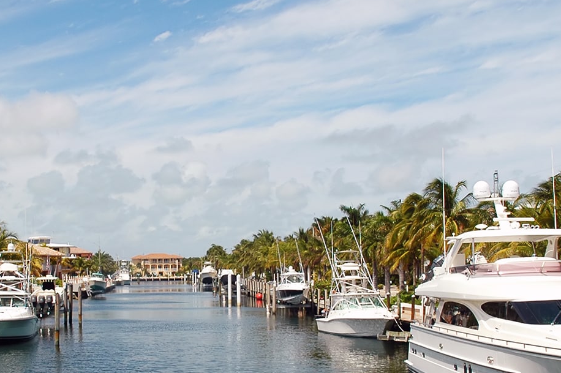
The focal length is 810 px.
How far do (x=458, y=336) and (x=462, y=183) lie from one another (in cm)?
3628

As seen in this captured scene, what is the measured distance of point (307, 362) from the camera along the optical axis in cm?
4681

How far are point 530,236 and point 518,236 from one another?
18.2 inches

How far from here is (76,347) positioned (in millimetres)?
55403

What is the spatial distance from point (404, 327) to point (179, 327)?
25589 millimetres

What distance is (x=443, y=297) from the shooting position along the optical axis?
32.8m

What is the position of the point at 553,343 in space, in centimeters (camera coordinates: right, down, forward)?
(790, 461, 2438)

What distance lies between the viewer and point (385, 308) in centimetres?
5927

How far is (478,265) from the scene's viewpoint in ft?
104

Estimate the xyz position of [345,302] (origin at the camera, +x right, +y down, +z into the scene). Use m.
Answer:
(4.74, 8.68, 60.89)

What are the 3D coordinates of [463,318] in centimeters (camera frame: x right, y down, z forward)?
(690, 506, 3140)

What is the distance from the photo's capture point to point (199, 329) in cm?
7418

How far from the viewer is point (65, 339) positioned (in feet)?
204

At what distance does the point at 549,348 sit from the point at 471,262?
863 centimetres

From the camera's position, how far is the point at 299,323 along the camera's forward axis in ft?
260

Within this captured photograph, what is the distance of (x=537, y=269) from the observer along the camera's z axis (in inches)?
1149
